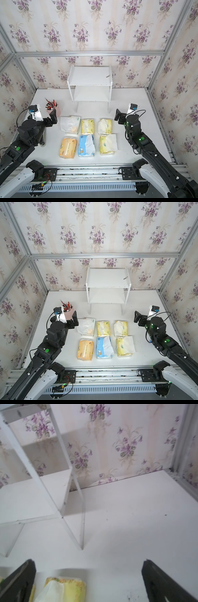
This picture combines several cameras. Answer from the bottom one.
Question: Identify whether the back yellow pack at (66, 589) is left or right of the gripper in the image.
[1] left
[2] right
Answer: 1

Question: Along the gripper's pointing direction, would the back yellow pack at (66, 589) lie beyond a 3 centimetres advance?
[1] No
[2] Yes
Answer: 2

